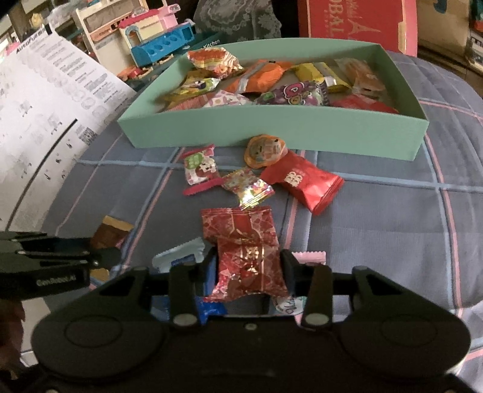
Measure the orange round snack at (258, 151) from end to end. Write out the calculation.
Real span: about 4.8 cm
Edges: (243, 157), (285, 143)
Span in pixels = sqrt((285 - 243)^2 + (157 - 143)^2) = 44 px
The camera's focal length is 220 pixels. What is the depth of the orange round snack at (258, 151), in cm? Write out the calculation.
Depth = focal length * real span / span in pixels = 220 * 4.8 / 44 = 24.0 cm
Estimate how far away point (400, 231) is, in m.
0.165
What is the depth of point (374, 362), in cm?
3.5
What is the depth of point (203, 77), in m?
0.368
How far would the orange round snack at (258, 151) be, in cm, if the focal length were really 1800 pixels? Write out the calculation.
Depth = focal length * real span / span in pixels = 1800 * 4.8 / 44 = 196.4 cm
